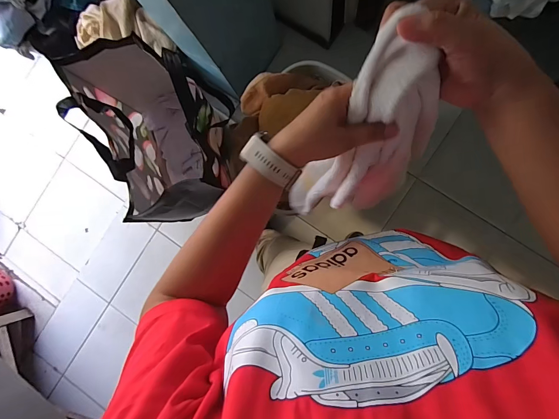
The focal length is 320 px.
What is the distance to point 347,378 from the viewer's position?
205mm

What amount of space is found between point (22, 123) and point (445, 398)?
1.99 metres

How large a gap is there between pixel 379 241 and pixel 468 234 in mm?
1086

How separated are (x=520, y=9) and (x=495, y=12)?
0.05m

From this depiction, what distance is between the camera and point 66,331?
1.45 m

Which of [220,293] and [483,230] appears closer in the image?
[220,293]

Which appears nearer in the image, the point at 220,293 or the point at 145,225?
the point at 220,293

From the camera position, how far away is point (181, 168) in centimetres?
97.7

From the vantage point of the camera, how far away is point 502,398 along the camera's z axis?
17.7 cm

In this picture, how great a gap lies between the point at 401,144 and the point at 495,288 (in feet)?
0.64

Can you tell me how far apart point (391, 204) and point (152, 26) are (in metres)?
1.10

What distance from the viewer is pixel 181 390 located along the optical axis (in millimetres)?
231

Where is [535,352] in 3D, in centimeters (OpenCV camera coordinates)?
(15.4, 8.6, 18.8)

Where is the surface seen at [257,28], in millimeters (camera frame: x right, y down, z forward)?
(-72, -592, 1052)

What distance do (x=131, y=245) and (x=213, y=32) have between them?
1.02 m

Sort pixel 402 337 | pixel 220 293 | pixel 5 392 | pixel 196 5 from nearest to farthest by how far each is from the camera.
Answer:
pixel 402 337 < pixel 220 293 < pixel 196 5 < pixel 5 392

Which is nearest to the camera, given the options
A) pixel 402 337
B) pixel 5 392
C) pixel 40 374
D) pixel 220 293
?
pixel 402 337

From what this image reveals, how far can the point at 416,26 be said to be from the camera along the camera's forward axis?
23.9cm

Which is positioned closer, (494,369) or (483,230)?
(494,369)

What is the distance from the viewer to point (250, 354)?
0.747 feet

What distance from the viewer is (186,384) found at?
23.7cm

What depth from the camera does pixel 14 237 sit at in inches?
60.90

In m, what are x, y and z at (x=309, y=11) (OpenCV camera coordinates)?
(0.100, -0.648, 1.044)
